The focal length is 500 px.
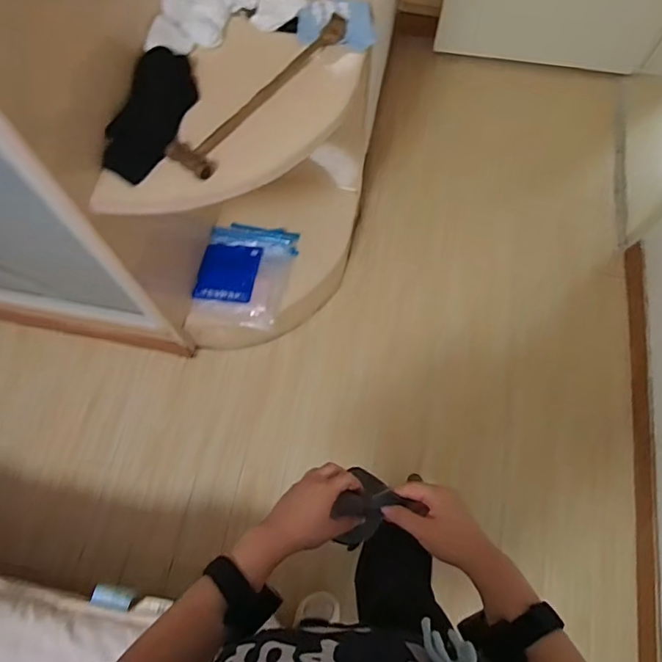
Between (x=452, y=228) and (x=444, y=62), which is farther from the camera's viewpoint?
(x=444, y=62)

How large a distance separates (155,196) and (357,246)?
2.950ft

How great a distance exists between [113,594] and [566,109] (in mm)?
2238

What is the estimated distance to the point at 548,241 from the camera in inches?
68.63

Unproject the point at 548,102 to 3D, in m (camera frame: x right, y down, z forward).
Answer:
(0.892, -0.937, 2.036)

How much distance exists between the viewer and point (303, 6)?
39.24 inches

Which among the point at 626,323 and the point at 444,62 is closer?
the point at 626,323

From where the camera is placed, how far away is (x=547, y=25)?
1850 mm

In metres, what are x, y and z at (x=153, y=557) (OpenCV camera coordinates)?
(-0.492, 0.628, 1.378)

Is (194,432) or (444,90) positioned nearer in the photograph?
(194,432)

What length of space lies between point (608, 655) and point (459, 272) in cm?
111.9

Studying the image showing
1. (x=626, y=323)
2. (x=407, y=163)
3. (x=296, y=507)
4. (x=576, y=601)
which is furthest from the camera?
(x=407, y=163)

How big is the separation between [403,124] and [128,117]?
1.40 metres

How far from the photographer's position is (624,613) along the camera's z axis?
4.288 feet

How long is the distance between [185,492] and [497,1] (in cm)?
197.8

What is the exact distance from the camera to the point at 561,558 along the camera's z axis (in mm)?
1338

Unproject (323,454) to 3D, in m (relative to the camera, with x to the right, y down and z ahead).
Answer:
(-0.023, 0.364, 1.460)

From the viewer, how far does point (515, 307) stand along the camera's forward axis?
5.287 feet

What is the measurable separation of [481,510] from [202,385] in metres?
0.91

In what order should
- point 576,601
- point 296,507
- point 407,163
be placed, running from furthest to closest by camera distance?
point 407,163 → point 576,601 → point 296,507

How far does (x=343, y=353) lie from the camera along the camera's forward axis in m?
1.57

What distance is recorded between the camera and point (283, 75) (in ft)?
3.17

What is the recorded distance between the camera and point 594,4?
1780mm
